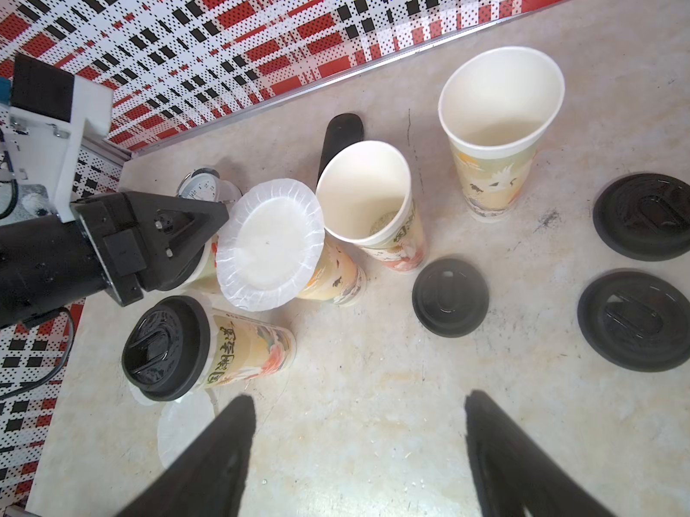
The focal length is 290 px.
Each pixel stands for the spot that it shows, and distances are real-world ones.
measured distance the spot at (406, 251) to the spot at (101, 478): 63.4 cm
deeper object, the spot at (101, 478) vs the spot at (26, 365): the spot at (26, 365)
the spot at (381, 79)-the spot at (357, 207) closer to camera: the spot at (357, 207)
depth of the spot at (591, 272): 30.6 cm
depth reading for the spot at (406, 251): 29.9 cm
